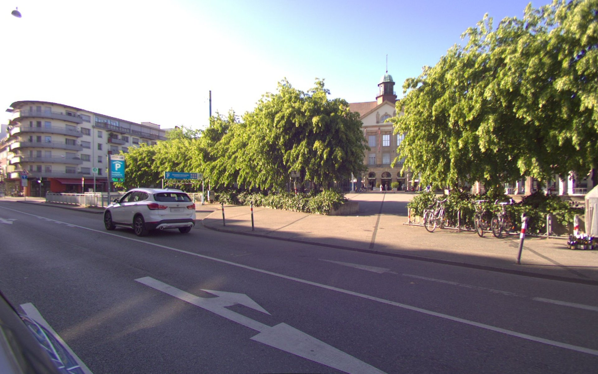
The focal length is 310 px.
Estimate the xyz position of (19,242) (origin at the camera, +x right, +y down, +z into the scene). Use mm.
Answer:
(-8836, 1746, 9972)

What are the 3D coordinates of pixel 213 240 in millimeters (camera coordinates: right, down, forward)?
(-2805, 1847, 10756)

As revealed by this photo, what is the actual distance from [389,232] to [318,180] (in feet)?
20.6

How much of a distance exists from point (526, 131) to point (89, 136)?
80.0m

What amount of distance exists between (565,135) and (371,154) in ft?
27.6

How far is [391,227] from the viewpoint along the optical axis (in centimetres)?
1280

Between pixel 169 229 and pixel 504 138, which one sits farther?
pixel 504 138

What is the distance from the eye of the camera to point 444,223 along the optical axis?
10.7m

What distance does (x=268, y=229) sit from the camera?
1345 centimetres

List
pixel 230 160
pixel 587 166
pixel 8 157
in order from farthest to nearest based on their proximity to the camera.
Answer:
pixel 8 157 → pixel 230 160 → pixel 587 166

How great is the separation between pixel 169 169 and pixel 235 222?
24.7m

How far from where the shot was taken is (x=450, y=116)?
10513mm

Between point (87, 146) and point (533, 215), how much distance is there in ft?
262

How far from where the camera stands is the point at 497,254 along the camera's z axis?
767 cm

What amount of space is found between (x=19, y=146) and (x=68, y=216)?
53873mm

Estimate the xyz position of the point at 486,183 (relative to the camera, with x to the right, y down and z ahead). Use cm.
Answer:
(620, -8, 1004)

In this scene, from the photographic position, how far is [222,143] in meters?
29.0

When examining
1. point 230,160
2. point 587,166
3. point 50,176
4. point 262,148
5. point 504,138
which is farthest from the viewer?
point 50,176

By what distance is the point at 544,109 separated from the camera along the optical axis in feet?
29.9

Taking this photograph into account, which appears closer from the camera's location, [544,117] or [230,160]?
[544,117]

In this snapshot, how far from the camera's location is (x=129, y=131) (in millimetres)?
79235

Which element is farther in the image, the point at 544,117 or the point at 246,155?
the point at 246,155

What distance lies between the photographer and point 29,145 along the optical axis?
199 feet
